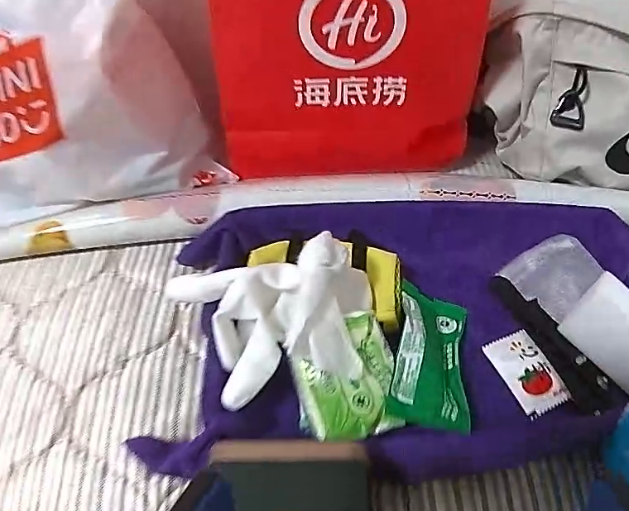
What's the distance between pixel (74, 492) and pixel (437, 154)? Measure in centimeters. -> About 41.6 centimeters
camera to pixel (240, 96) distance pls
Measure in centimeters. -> About 43.0 centimeters
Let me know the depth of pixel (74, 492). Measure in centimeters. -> About 27.4 centimeters
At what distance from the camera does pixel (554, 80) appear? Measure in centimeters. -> About 42.0 centimeters
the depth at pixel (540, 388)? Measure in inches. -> About 11.9 inches
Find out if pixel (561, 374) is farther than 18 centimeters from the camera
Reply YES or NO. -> YES
